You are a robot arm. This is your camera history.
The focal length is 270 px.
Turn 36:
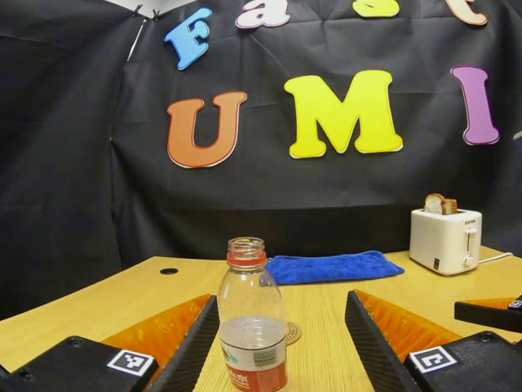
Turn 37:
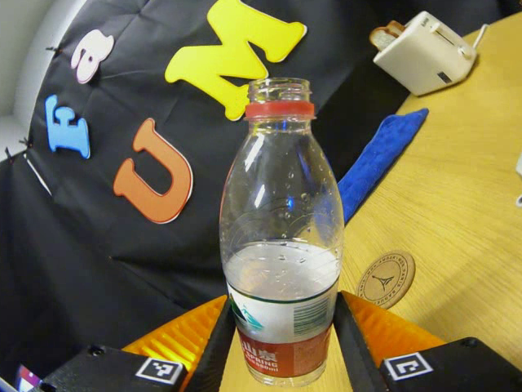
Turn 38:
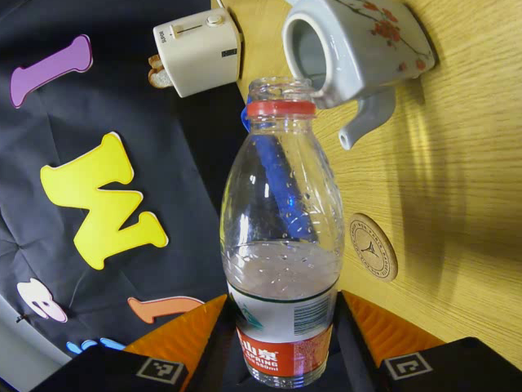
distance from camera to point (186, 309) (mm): 679
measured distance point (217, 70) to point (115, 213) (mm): 462
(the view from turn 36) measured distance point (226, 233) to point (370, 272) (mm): 438
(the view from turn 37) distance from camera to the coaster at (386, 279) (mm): 278
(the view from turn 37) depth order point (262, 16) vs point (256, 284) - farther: point (262, 16)
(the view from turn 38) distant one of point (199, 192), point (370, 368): point (199, 192)
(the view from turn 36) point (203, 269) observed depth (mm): 672
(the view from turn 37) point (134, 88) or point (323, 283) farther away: point (134, 88)
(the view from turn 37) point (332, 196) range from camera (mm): 108
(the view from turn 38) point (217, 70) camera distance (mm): 408
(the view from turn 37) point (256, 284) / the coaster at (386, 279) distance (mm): 244
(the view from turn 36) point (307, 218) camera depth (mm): 700
